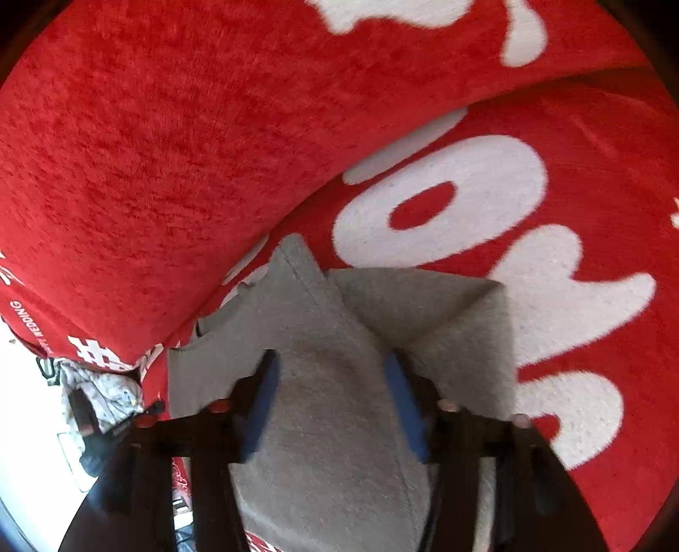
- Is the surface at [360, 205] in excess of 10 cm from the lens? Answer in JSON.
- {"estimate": true}
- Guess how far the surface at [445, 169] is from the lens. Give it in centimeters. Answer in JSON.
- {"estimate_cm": 14.1}
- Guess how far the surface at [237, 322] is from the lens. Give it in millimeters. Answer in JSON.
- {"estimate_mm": 239}
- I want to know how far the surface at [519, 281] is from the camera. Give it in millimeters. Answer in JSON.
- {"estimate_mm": 113}
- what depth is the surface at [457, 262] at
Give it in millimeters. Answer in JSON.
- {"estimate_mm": 135}
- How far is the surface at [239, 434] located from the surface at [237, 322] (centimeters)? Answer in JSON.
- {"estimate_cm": 17.9}
